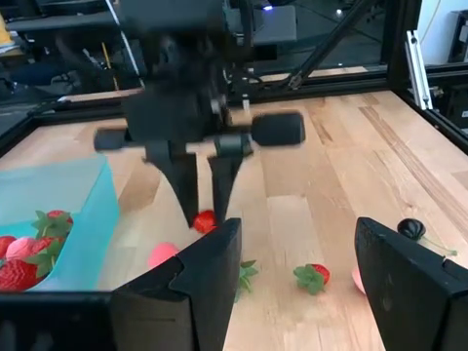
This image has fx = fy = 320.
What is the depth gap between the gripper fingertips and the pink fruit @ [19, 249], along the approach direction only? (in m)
0.165 m
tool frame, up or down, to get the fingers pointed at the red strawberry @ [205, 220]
Down
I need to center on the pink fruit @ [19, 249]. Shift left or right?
Left
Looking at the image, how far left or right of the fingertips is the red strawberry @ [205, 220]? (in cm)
7.4 cm to the left
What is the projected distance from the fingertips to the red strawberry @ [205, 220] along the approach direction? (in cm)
17.0 cm
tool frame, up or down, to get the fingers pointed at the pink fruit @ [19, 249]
Down
